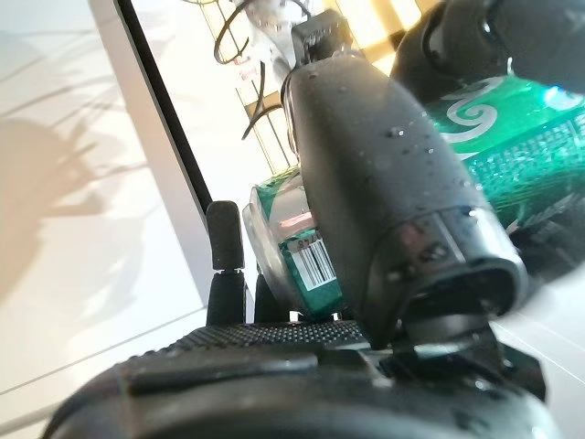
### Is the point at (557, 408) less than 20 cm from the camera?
no

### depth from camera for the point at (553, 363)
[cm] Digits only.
30.7

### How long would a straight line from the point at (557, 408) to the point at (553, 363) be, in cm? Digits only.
5.2

